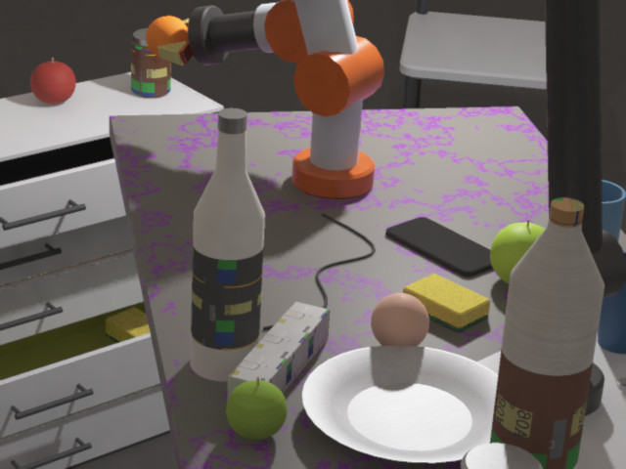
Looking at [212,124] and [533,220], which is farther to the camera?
[212,124]

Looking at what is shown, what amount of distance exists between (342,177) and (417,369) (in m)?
0.475

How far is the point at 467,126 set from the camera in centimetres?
243.8

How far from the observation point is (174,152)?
2284mm

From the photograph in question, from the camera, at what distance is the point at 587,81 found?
1579 mm

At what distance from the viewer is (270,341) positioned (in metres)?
1.727

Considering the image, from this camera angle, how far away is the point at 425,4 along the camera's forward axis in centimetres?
385.8

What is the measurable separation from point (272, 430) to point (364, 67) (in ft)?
2.225

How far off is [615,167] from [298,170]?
2.236 m

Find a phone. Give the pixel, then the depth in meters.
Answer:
(442,245), 2.036 meters

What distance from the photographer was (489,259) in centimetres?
200.8

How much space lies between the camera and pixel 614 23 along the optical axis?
5380 mm

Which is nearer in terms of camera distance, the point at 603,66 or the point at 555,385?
the point at 555,385

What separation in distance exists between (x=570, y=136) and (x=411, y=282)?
1.378 feet

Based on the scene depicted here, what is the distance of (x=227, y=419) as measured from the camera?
165.4 centimetres

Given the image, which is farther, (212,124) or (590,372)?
(212,124)

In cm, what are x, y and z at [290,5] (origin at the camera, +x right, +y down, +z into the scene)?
(-3.1, -31.1, 212.9)

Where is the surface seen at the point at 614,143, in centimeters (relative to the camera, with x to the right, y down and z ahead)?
(84.6, -25.7, 440.2)
